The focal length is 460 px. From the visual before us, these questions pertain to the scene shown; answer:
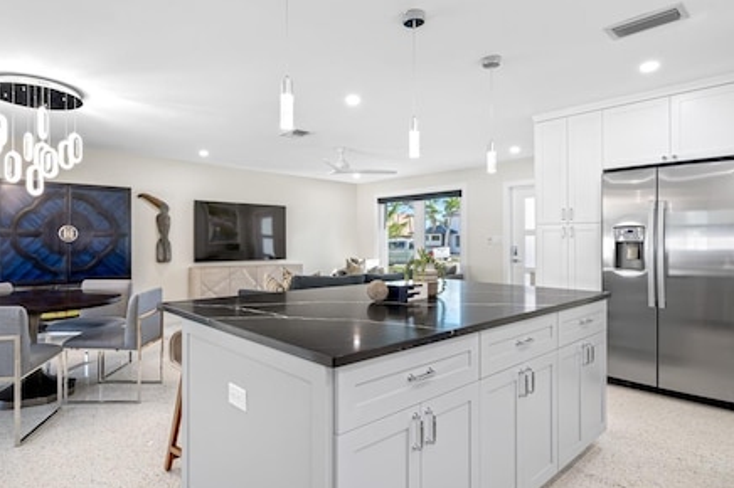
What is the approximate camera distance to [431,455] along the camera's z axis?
155cm

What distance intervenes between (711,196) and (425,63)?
233cm

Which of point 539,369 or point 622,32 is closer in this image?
point 539,369

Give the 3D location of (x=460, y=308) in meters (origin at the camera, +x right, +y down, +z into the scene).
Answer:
(0.43, 0.30, 2.17)

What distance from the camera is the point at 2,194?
15.9 ft

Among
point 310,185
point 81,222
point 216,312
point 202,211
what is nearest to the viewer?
point 216,312

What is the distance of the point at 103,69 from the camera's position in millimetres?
3129

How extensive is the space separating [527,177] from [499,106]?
2.99m

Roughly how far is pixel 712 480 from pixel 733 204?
78.5 inches

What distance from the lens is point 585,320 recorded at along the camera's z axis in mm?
2582

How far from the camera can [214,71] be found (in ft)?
10.7

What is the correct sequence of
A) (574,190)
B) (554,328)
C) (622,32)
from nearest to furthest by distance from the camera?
(554,328)
(622,32)
(574,190)

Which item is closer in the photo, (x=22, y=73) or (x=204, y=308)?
(x=204, y=308)

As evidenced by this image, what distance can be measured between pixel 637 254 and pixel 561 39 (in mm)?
1921

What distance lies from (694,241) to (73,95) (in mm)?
4960

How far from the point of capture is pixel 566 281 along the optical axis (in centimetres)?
434

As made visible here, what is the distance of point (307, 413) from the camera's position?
1.31m

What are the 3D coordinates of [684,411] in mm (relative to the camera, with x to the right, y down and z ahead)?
(2276, 1215, 3506)

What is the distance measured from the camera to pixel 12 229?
491 centimetres

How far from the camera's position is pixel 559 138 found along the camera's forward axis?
14.4 feet

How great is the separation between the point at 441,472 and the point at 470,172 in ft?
21.8

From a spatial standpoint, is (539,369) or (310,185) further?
(310,185)

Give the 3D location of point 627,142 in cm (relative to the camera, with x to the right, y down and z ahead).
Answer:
(215, -85, 402)
